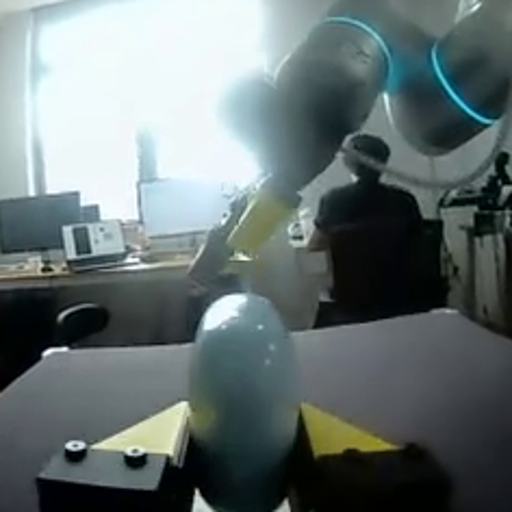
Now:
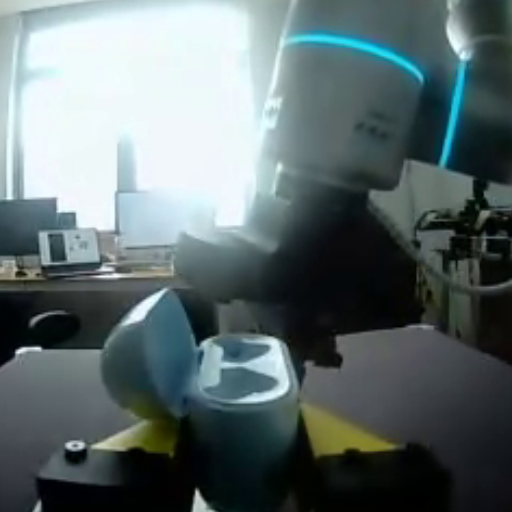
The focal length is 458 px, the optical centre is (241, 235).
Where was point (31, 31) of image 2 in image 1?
[43, 26]
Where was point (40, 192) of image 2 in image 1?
[61, 186]
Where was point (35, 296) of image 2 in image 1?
[62, 290]
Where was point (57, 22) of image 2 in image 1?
[69, 15]
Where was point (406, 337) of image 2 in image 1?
[428, 323]
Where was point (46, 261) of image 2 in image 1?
[71, 255]
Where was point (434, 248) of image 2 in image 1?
[458, 224]
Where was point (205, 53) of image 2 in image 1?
[219, 38]
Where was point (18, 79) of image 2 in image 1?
[33, 74]
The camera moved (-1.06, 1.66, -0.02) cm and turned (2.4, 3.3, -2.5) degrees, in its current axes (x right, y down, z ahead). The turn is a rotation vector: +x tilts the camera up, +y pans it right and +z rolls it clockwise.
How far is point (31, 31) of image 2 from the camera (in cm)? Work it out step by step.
Match in image 1: (43, 26)
Lens distortion: too large to triangulate
Depth: about 265.5 cm
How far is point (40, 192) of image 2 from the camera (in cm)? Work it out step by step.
Match in image 1: (61, 186)
Lens distortion: too large to triangulate
Depth: about 268.1 cm
